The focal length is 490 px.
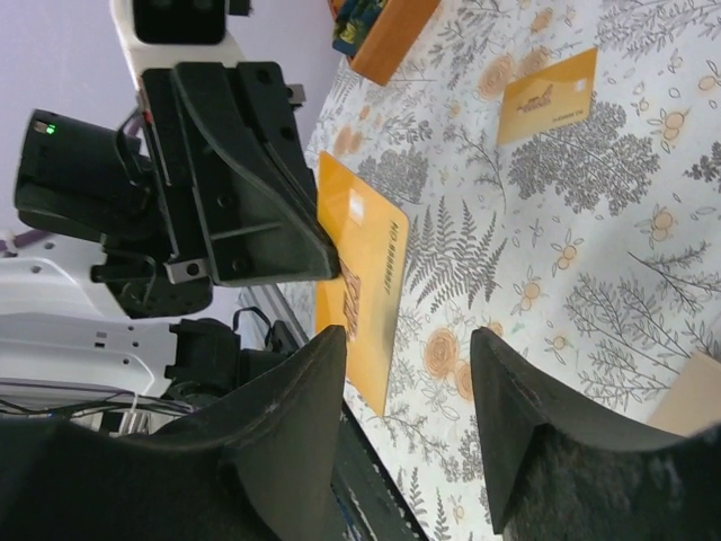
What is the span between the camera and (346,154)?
0.629 m

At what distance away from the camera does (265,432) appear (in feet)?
0.233

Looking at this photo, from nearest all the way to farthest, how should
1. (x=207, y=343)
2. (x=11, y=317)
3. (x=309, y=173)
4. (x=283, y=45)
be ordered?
1. (x=309, y=173)
2. (x=11, y=317)
3. (x=207, y=343)
4. (x=283, y=45)

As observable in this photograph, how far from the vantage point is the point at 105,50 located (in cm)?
66.1

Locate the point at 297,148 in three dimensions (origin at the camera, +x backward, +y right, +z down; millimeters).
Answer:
(-221, -27, -54)

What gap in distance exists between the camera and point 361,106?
62.8 cm

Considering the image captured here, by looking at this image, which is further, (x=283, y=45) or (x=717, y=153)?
(x=283, y=45)

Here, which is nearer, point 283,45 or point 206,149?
point 206,149

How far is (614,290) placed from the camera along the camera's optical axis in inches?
10.66

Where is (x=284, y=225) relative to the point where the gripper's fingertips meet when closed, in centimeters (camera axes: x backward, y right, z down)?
(-4.9, -4.4, -3.8)

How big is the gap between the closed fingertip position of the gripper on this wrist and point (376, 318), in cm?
1.8

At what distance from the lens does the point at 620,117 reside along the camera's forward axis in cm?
29.4

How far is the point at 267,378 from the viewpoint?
0.335 ft

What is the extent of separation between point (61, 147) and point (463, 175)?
0.286 m

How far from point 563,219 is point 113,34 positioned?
0.626 meters

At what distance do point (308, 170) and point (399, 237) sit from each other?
84mm

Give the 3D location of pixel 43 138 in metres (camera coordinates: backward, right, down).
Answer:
(-0.266, -0.161, -0.068)

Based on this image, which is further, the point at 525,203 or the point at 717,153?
the point at 525,203

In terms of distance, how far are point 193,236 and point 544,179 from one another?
0.772 feet

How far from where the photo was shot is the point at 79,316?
459mm

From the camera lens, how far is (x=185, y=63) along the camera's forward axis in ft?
0.719

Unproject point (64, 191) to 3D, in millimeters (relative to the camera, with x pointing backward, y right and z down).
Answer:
(-274, -156, -42)

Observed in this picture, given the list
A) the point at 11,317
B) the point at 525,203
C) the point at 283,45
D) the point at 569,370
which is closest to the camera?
the point at 569,370

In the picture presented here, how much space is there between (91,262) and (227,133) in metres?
0.186

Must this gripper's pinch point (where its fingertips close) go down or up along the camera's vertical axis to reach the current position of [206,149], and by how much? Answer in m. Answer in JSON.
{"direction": "up", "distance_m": 0.074}

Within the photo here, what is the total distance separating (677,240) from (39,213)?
348 millimetres

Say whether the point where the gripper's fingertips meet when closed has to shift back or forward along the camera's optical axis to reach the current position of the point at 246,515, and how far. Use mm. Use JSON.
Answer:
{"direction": "back", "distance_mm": 86}
